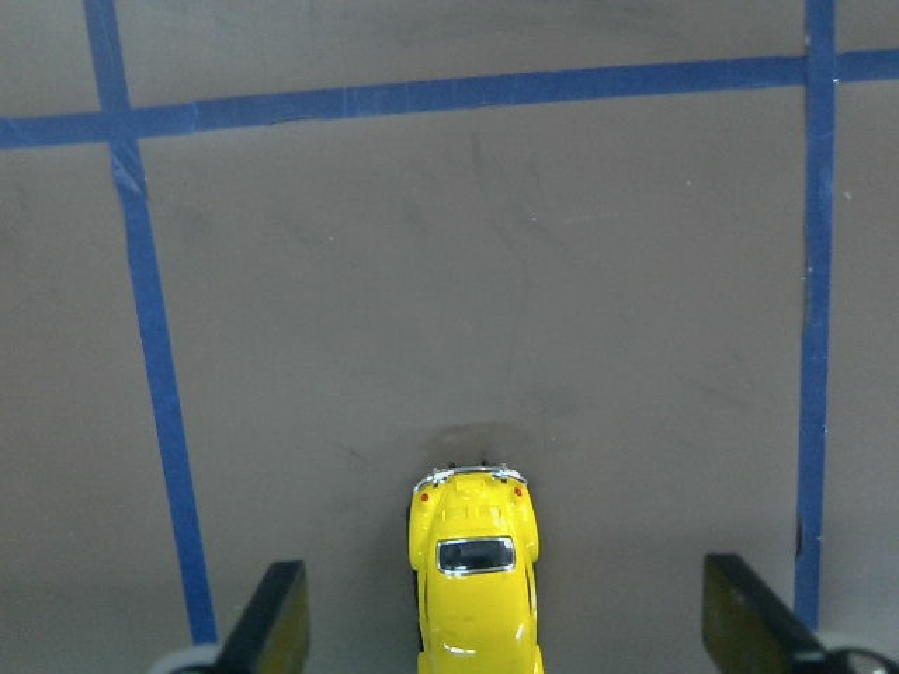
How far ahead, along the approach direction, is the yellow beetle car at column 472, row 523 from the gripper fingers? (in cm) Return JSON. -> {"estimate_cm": 6.3}
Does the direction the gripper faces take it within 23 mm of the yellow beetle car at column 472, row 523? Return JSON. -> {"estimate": true}
